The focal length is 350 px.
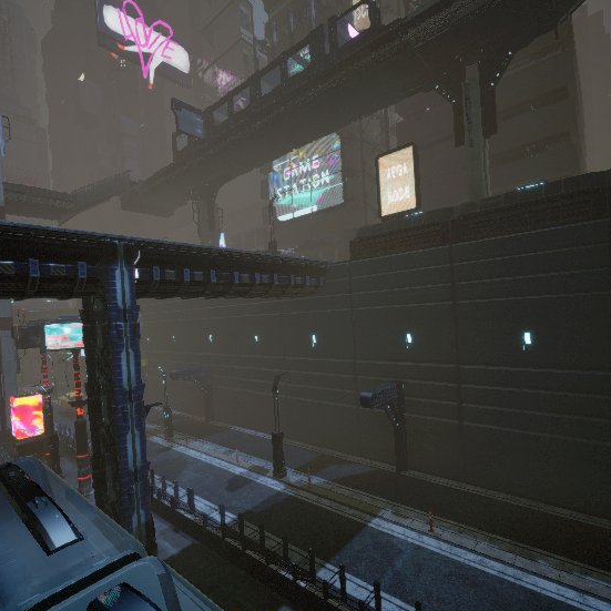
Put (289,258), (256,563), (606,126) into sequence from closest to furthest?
(256,563), (289,258), (606,126)

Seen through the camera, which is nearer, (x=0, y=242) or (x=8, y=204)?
(x=0, y=242)

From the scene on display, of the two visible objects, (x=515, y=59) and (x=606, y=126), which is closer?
(x=515, y=59)

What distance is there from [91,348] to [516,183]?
2798cm

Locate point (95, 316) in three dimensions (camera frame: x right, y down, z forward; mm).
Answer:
(-8701, 484, 14559)

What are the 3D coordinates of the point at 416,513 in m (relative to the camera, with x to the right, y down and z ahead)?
(4.81, 9.07, 15.16)

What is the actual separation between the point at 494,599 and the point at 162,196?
140 feet

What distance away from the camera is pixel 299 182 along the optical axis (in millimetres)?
37630

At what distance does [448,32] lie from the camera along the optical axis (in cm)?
1927

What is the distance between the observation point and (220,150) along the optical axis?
31.0 metres

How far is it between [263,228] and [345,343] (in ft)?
99.3

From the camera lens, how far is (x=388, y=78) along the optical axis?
22593 millimetres

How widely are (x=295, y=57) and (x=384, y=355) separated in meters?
22.6

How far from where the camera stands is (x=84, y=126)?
78745 mm

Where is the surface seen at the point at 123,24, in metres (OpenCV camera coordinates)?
(-25.02, -38.43, 49.80)

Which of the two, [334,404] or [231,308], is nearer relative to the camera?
[334,404]

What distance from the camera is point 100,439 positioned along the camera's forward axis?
1362 cm

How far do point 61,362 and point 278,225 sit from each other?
116 ft

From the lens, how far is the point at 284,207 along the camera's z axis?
39142 millimetres

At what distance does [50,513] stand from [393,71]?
25.9m

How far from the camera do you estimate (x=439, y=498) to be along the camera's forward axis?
16316 millimetres

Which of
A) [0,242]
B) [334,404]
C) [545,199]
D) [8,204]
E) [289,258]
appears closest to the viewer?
[0,242]

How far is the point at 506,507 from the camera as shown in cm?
1533
